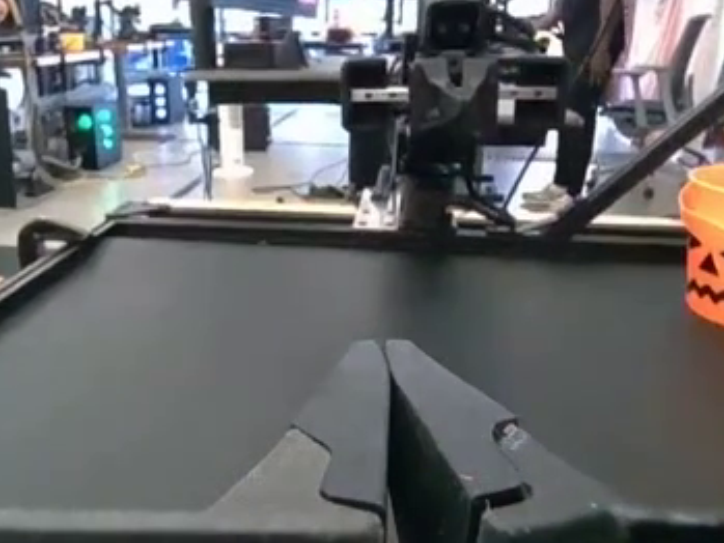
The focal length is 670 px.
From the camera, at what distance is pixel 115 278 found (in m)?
0.653

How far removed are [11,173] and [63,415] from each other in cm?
433.9

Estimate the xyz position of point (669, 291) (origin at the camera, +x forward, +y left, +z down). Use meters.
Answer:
(0.660, -0.292, 0.019)

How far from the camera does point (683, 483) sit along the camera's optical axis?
0.381 m

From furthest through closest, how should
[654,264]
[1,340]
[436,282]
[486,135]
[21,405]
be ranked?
1. [654,264]
2. [436,282]
3. [486,135]
4. [1,340]
5. [21,405]

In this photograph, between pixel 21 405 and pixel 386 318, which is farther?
pixel 386 318

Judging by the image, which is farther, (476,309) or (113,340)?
(476,309)

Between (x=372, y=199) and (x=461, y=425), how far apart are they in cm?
81.3

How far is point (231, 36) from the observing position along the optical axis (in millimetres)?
1460

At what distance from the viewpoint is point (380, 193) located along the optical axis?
2.936ft

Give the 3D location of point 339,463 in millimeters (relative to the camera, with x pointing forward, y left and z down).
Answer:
(67, 2, 19)

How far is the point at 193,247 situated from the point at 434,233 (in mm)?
270

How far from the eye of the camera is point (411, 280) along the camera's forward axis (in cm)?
66.6

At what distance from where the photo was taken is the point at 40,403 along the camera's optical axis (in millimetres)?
437

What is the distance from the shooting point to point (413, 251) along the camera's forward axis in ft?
2.459

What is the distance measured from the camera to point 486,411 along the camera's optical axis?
0.080 meters

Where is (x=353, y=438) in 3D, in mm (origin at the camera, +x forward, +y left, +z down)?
(73, 1, 18)

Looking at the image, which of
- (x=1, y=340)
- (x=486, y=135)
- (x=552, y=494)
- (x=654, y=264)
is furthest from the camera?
(x=654, y=264)

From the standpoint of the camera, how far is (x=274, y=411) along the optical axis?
0.438m

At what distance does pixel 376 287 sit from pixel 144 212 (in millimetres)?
338

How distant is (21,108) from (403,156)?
16.134 feet

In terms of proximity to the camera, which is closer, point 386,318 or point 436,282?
point 386,318
